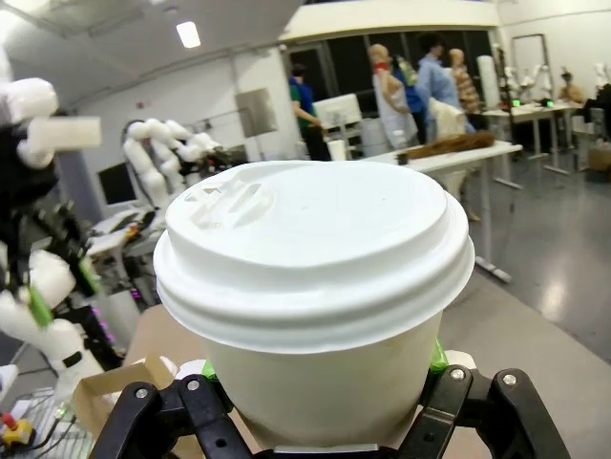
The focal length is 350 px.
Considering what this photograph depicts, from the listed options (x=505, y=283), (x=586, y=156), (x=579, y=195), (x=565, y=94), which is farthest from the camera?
(x=565, y=94)

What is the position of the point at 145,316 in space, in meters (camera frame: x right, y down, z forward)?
(-0.432, 0.217, 0.855)

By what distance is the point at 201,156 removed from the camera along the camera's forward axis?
210.7 centimetres

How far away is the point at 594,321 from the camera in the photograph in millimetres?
1394

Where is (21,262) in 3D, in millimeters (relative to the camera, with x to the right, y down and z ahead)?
(-251, 23, 233)

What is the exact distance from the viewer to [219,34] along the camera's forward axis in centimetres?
424.5

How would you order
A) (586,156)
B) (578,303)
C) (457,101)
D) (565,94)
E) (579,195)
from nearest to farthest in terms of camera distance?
(578,303), (457,101), (579,195), (586,156), (565,94)

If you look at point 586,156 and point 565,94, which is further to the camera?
point 565,94

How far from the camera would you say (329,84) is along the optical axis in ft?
19.642

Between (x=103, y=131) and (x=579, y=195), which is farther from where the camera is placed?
(x=103, y=131)

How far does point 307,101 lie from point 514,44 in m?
4.861

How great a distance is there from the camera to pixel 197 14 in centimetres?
310.8

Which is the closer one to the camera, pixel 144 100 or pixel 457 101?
pixel 457 101

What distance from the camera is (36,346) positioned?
0.598 m

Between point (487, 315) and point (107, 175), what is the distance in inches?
124.83

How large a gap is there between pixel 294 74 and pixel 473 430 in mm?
4343

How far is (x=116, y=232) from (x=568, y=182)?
180.06 inches

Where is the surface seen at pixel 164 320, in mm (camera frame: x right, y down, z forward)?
(-357, 213, 814)

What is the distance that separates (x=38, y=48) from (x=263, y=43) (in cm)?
407.5

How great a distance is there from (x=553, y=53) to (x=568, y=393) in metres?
6.383

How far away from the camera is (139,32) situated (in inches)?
116.53

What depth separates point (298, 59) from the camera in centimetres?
574.6

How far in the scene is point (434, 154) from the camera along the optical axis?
1.848m
